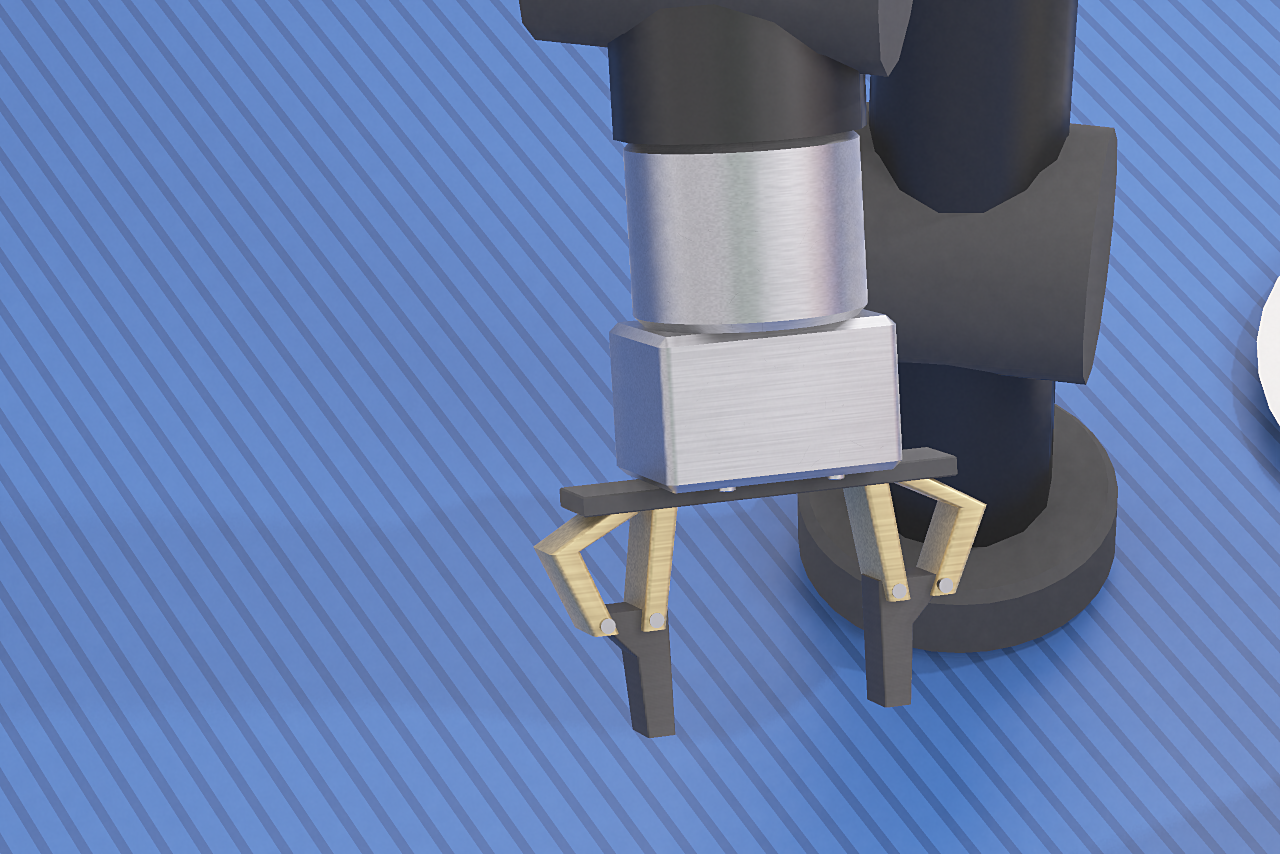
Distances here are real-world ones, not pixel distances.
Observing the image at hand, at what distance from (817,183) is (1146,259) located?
2.222 feet

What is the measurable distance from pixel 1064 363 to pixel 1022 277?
41 mm

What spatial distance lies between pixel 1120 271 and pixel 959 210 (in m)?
0.288

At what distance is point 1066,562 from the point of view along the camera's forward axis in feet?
5.998

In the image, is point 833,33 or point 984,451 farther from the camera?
point 984,451

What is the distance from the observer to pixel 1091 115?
2.073 metres

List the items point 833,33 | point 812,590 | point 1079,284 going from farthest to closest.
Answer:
1. point 812,590
2. point 1079,284
3. point 833,33

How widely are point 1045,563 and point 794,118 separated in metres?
0.521

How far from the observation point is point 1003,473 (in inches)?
71.30

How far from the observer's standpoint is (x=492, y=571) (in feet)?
6.178

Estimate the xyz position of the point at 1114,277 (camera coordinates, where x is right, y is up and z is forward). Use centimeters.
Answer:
(20.2, 6.3, 199.6)

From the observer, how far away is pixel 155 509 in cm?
191.5

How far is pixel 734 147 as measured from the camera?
4.396ft

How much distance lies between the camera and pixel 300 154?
207.2 centimetres

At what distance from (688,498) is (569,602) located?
0.046 metres

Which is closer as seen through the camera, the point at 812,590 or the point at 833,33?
the point at 833,33

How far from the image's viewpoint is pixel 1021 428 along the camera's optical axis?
1799mm

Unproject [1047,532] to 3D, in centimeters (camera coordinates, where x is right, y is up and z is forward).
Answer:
(15.9, -4.1, 183.9)

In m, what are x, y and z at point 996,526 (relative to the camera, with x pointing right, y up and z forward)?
(0.139, -0.039, 1.830)

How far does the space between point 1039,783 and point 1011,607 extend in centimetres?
7.3

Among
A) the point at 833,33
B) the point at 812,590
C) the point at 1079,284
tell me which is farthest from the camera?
the point at 812,590

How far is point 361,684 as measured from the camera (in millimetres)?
1841
